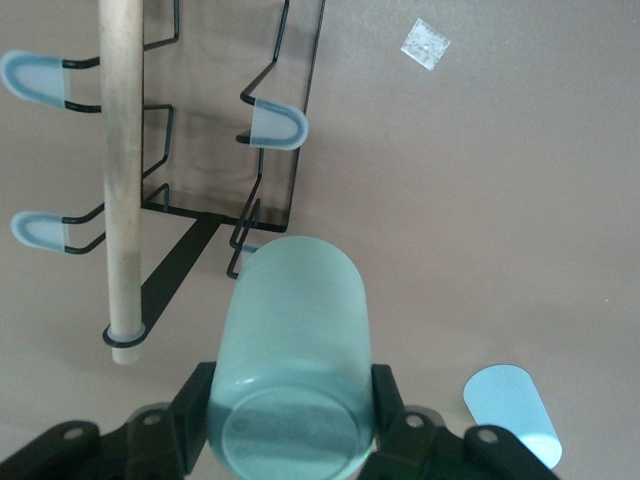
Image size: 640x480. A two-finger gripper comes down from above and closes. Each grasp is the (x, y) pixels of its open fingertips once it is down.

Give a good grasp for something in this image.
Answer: [[271, 159], [286, 72]]

